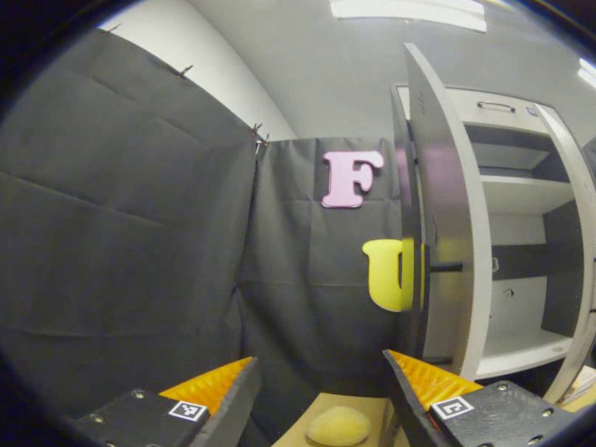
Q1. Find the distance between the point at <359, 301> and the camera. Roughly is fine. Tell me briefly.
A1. 893 mm from the camera.

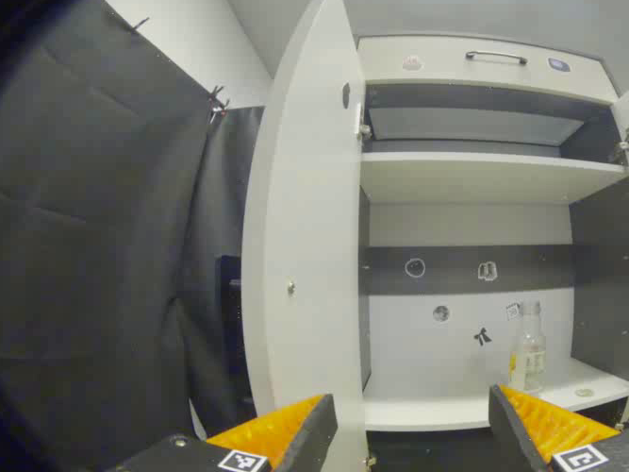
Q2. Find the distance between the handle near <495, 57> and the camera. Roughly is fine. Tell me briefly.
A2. 400 mm from the camera.

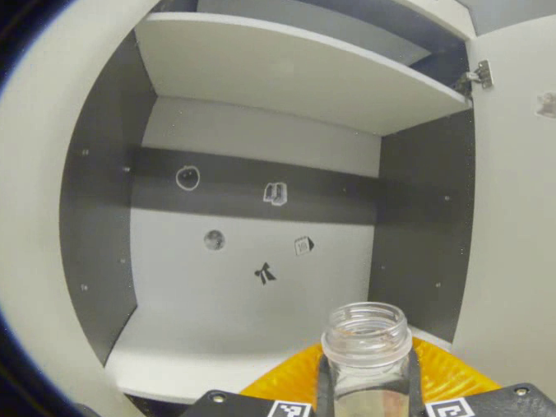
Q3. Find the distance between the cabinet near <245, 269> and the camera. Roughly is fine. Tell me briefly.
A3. 486 mm from the camera.

